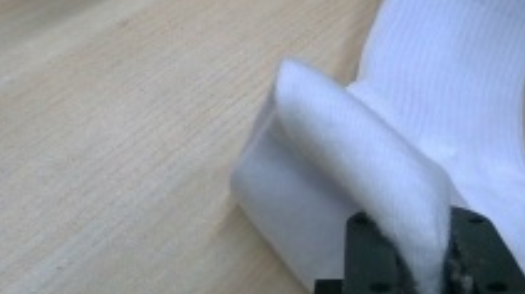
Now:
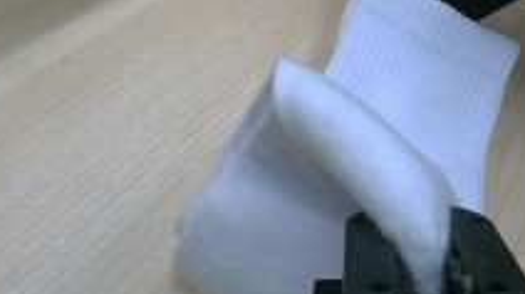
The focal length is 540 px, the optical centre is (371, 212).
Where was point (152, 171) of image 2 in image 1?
[203, 132]
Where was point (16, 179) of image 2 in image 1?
[78, 132]
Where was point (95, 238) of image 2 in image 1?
[150, 191]
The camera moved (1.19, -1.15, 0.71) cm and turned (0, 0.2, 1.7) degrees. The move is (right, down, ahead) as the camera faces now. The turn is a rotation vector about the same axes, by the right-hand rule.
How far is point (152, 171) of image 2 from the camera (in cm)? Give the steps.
Match in image 1: (203, 132)
Lens distortion: small
With the camera's turn undone = (203, 132) rotated by (0, -0.2, -1.7) degrees = (199, 137)
Parallax in x = 199 - 152 = 47 px
Pixels from centre = 199 - 371 = -172 px
Depth = (focal length * move right - pixels from centre * move ahead) / parallax = (540 * 1.19 - (-172) * 0.71) / 47 = (642.6 - (-122.12)) / 47 = 764.72 / 47 = 16.3 cm
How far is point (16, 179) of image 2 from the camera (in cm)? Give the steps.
Match in image 1: (78, 132)
Lens distortion: small
With the camera's turn undone = (78, 132) rotated by (0, -0.2, -1.7) degrees = (73, 141)
Parallax in x = 73 - 16 = 57 px
Pixels from centre = 73 - 371 = -298 px
Depth = (focal length * move right - pixels from centre * move ahead) / parallax = (540 * 1.19 - (-298) * 0.71) / 57 = (642.6 - (-211.58)) / 57 = 854.18 / 57 = 15.0 cm
